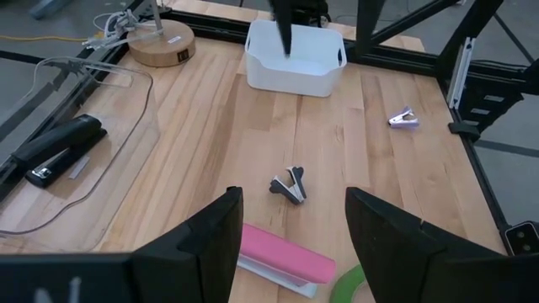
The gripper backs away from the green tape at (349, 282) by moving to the left.
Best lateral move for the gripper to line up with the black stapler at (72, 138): left.
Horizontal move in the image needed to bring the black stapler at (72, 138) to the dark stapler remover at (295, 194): right.
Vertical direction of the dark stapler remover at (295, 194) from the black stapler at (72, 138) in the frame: down
